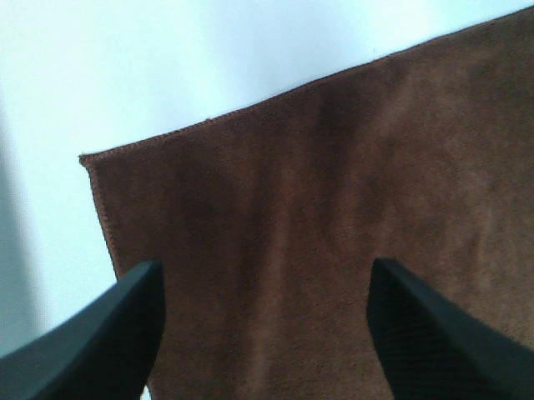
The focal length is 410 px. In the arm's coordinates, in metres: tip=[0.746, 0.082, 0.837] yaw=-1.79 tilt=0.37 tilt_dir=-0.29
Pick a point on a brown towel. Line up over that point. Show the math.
Brown towel: pixel (268, 204)
Going straight down, the gripper lands at: (255, 239)
Error right in the picture: about 0.007 m
Error up in the picture: about 0.019 m
Picture right, in the arm's axes = (cos(yaw), sin(yaw)) = (cos(-1.79), sin(-1.79)) = (-0.217, -0.976)
Picture up, in the arm's axes = (-sin(yaw), cos(yaw)) = (0.976, -0.217)
Move = error right * picture right + error up * picture up = 0.007 * (-0.217, -0.976) + 0.019 * (0.976, -0.217) = (0.017, -0.011) m
Target = tip + move = (0.746, 0.082) + (0.017, -0.011) = (0.763, 0.071) m
Length of the move = sqrt(0.017^2 + (-0.011)^2) = 0.02025 m
Lined up before the move (within 0.02 m)? 0.02025 >= 0.02, so no
